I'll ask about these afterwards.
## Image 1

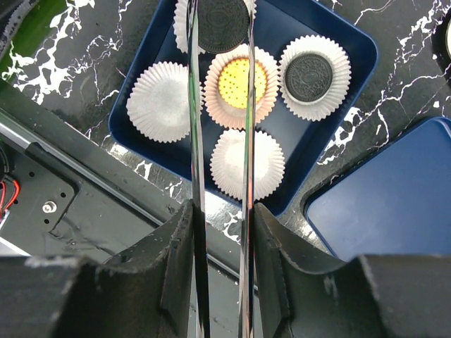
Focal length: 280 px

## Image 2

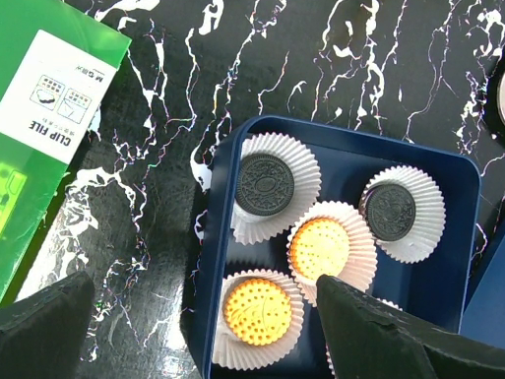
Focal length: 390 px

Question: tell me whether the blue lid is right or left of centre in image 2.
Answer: Right.

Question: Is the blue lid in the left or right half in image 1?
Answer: Right.

